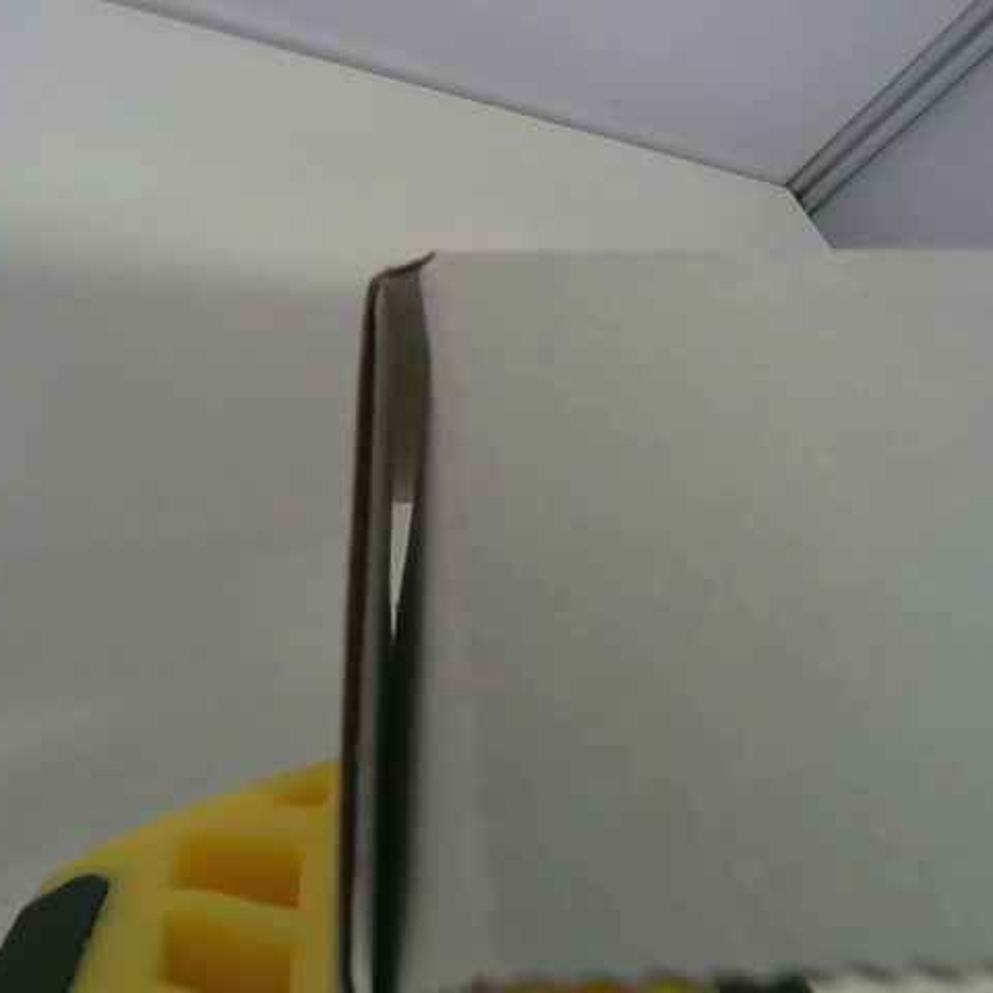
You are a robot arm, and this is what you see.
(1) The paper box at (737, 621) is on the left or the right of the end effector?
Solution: Right for the paper box at (737, 621).
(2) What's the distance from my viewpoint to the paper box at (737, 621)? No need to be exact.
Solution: It's 57mm away.
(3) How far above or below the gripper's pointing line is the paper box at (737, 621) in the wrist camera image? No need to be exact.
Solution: A correction of 39mm up.
